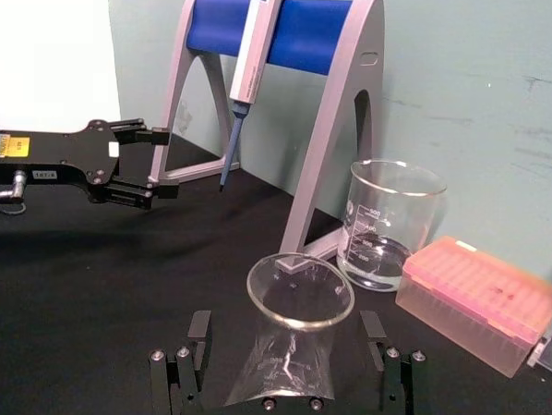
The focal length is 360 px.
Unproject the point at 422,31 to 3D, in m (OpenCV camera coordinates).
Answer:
(0.151, -0.182, 0.376)

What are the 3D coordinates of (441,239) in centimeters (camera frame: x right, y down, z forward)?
(17.5, 3.4, 38.7)

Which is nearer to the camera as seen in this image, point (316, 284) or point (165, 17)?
point (316, 284)

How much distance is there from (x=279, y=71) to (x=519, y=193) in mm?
351

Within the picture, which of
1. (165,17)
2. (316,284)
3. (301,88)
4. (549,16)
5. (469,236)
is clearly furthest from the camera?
(165,17)

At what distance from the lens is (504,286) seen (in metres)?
0.326

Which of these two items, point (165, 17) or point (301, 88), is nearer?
point (301, 88)

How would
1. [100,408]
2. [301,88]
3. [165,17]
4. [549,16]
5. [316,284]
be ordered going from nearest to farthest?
[316,284], [100,408], [549,16], [301,88], [165,17]

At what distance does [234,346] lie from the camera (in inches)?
11.98

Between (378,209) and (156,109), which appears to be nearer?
(378,209)

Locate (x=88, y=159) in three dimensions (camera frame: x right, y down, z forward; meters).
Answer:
(-0.165, -0.042, 0.313)

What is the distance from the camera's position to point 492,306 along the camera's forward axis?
1.002 ft

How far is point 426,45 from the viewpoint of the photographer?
1.237ft

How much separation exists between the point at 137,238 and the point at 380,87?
321mm

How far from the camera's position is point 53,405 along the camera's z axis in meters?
0.244

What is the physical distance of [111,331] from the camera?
30.4 cm

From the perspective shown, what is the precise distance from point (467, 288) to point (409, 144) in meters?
0.175

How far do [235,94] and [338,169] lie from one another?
0.612 feet

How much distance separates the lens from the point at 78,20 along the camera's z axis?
2.864 ft

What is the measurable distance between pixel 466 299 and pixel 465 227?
10.7cm

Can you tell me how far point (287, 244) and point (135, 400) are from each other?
0.653ft

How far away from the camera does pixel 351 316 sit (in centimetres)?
35.0

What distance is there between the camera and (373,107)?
375 mm
